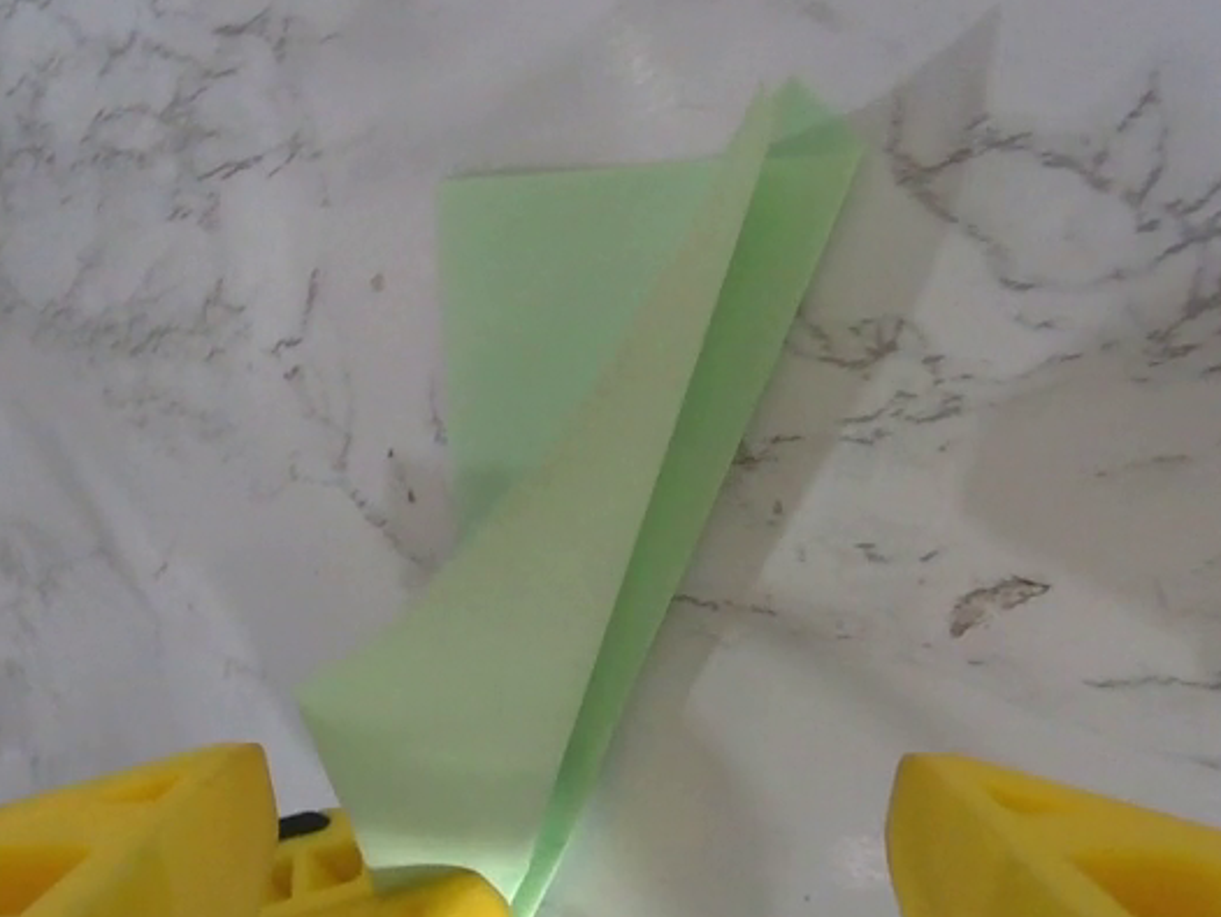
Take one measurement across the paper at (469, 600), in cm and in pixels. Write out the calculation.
Physical size ≈ 13.0 cm
Edge pixels: (362, 850), (657, 166)
Size in pixels = √((657 − 362)² + (850 − 166)²) = 745 px
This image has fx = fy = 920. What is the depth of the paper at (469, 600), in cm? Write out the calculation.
Distance from the camera = focal length × physical size / size in pixels = 920 × 13.0 / 745 = 16.1 cm
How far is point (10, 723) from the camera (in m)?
0.409
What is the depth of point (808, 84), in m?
0.122
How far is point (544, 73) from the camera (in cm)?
14.9
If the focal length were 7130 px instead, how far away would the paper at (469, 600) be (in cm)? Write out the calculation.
Distance from the camera = focal length × physical size / size in pixels = 7130 × 13.0 / 745 = 124.4 cm
